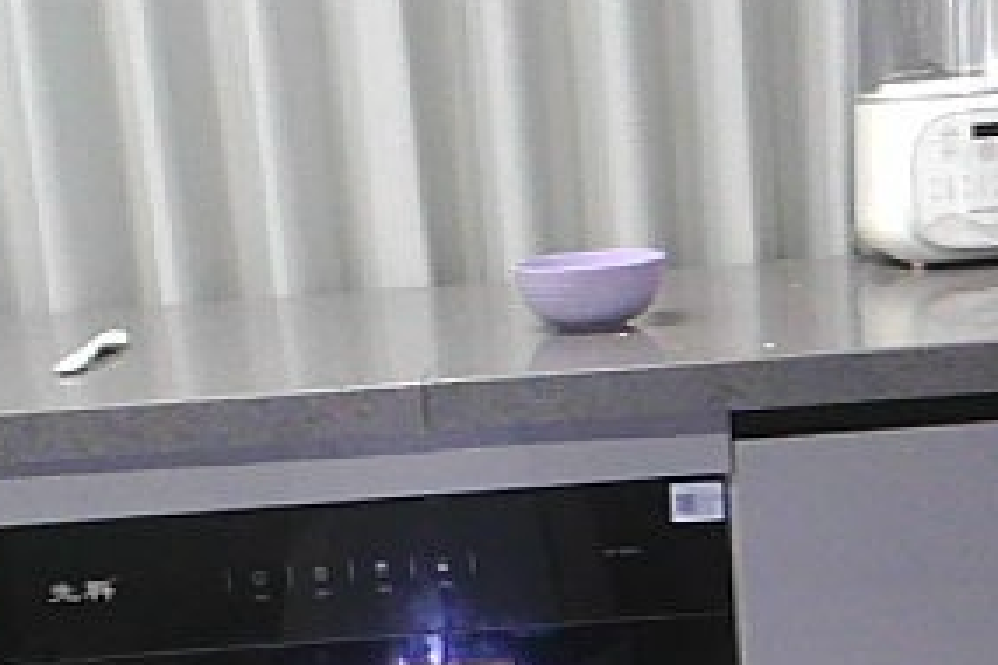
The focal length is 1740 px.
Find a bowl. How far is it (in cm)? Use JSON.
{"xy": [576, 292], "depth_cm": 144.2}
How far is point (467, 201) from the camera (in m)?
1.929
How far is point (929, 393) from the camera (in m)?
1.295
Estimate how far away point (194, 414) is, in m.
1.295
